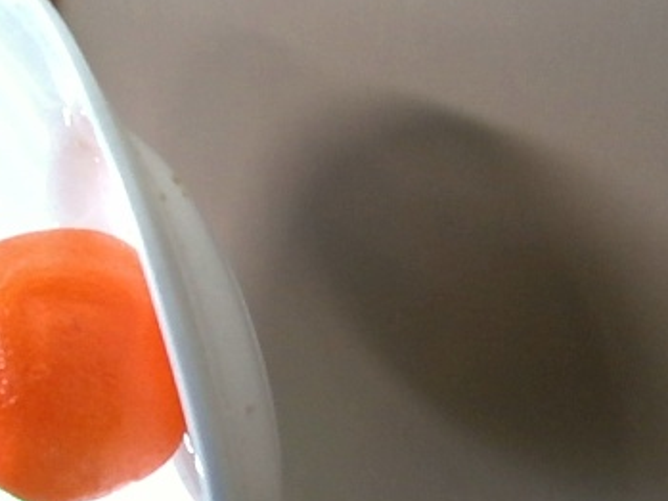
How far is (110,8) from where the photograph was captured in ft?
1.415

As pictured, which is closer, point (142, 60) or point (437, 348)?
point (437, 348)

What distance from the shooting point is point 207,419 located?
0.386 ft

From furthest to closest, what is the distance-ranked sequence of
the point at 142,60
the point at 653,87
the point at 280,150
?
1. the point at 142,60
2. the point at 280,150
3. the point at 653,87

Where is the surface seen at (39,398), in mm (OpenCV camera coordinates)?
(-67, 34, 164)

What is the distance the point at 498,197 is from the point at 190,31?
0.665ft

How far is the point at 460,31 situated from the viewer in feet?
0.656

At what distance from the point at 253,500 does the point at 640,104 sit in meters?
0.113

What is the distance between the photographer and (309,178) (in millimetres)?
273

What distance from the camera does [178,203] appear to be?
0.163m

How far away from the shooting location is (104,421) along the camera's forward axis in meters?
0.171

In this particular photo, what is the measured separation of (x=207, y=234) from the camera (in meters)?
0.169

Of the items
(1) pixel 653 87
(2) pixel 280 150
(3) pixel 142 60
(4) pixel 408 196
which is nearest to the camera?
(1) pixel 653 87

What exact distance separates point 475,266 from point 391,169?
0.147ft

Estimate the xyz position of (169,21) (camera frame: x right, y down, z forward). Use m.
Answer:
(-0.080, -0.110, 0.363)

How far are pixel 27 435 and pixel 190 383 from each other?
6.9 centimetres

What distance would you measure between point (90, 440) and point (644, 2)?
15.4cm

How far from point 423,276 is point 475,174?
3.7cm

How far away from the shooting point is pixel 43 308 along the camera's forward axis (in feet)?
0.557

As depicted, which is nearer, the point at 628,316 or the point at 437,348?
the point at 628,316

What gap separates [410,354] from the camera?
233 millimetres

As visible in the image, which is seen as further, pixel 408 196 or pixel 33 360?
pixel 408 196

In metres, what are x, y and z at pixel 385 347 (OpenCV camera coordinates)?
(0.017, 0.032, 0.243)
